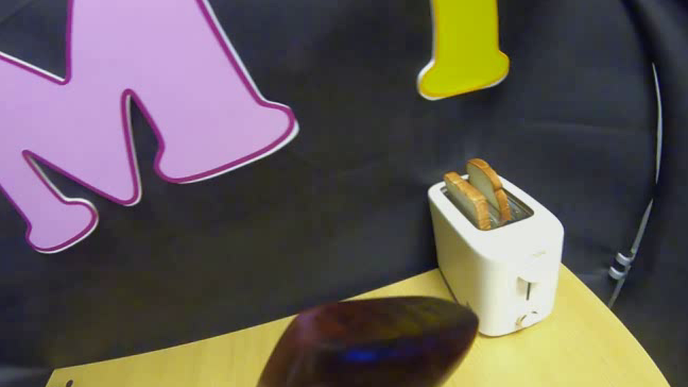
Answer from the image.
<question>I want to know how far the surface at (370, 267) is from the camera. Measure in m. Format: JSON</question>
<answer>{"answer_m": 0.538}</answer>
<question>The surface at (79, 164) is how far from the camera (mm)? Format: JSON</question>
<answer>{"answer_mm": 275}</answer>
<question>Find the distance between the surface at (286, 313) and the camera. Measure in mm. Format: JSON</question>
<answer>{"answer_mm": 543}</answer>
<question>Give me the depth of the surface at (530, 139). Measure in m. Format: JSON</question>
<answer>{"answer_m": 0.469}</answer>
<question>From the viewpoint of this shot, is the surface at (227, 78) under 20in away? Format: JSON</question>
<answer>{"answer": true}</answer>
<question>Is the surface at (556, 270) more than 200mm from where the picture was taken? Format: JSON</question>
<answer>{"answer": true}</answer>
